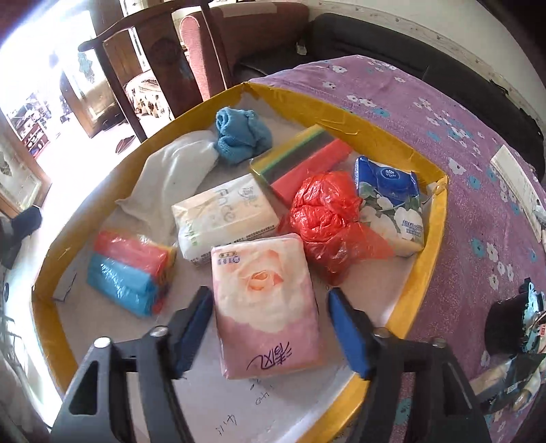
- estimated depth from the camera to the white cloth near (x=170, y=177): 14.6 centimetres
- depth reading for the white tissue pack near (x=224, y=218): 13.0 centimetres
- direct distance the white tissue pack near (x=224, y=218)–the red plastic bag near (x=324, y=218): 6.2 centimetres
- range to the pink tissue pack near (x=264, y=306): 10.1 centimetres
